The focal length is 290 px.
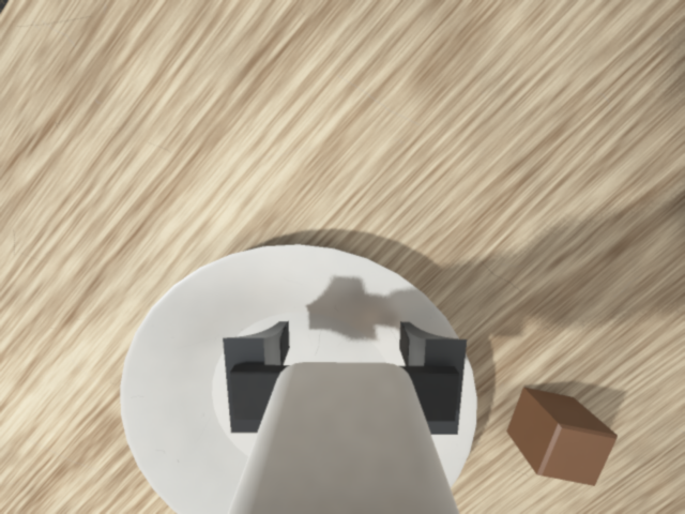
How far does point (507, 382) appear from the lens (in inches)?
7.51

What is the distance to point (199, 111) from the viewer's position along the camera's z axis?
0.525 feet

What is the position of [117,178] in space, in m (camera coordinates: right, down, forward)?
(-0.129, -0.045, 0.167)

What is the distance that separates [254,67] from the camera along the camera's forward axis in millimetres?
156

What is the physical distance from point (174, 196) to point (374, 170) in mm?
116

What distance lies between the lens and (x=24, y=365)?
0.190 metres

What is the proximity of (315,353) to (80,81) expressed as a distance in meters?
0.201

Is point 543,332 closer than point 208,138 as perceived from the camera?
No

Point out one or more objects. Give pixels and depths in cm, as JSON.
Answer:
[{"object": "plate", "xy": [247, 301], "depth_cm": 17.1}, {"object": "block", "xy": [560, 437], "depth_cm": 15.9}]

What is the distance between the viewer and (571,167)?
16.5cm

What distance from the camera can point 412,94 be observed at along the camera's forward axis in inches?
6.21

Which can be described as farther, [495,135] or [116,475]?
[116,475]

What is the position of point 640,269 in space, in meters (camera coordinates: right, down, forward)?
(0.180, 0.007, 0.176)

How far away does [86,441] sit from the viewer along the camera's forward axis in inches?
7.93

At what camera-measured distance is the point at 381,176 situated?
0.545 ft

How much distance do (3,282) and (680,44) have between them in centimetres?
40.7

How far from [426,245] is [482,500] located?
0.628 ft

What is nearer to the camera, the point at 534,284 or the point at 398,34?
the point at 398,34
